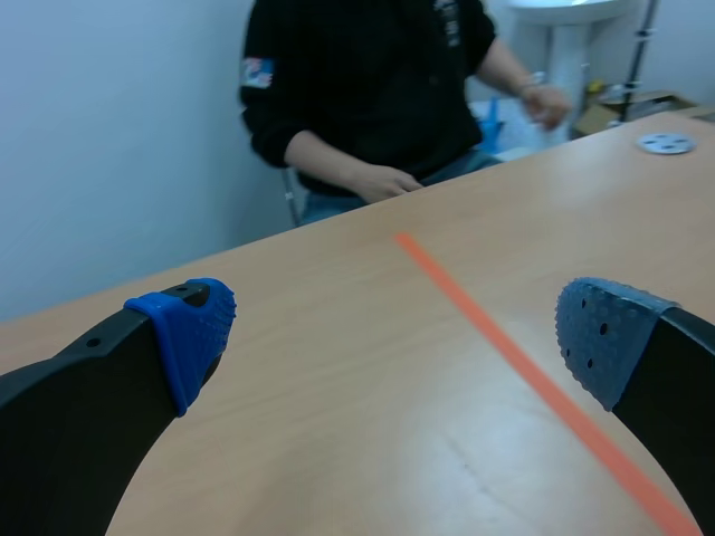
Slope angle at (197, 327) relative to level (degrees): 87
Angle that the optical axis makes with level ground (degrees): 37
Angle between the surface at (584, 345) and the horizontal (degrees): 82
